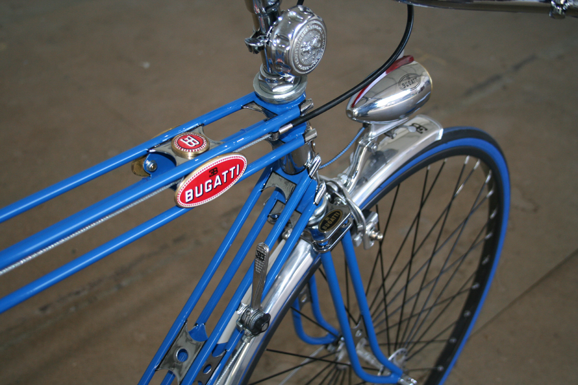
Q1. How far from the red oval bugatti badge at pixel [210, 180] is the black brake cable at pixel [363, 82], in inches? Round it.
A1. They're about 9 in apart.

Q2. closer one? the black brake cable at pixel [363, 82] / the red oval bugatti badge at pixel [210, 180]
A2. Going with the red oval bugatti badge.

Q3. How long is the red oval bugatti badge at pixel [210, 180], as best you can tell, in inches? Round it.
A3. It's 3 in long.

